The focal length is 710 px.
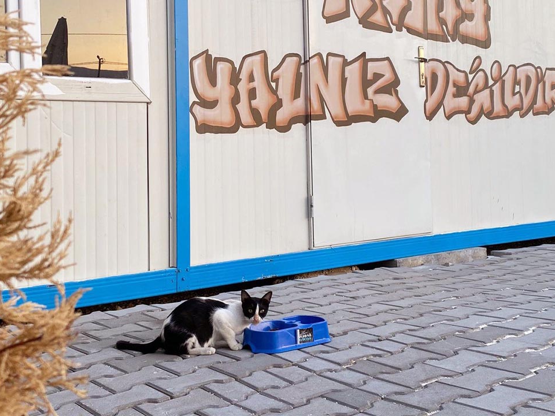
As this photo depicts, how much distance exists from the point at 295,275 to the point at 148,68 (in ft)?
7.00

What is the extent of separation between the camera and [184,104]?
5058 millimetres

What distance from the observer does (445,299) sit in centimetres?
495

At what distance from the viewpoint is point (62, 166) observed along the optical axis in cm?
454

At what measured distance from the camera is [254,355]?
3624 mm

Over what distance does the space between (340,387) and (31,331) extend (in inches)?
73.3

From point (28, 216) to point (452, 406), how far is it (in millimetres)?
1913

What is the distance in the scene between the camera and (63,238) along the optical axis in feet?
5.12

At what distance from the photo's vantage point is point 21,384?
4.71ft

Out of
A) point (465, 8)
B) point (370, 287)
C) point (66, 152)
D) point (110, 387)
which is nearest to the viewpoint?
point (110, 387)

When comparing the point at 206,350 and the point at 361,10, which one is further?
the point at 361,10

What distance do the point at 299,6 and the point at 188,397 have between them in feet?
12.5

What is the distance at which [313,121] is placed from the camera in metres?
5.86

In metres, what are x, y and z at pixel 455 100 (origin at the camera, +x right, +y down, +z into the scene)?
(1.79, -1.08, 7.05)

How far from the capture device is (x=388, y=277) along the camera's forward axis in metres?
5.96

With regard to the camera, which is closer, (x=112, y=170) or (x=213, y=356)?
(x=213, y=356)

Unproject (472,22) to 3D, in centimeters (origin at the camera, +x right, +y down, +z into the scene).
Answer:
(202, -193, 728)

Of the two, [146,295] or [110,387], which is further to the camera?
[146,295]

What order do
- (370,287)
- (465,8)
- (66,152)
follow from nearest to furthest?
(66,152)
(370,287)
(465,8)

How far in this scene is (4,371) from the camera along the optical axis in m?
1.42

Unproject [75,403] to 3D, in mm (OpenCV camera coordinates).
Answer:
(-825, 800, 2920)

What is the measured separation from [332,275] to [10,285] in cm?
469

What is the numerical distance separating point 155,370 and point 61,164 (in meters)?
1.76
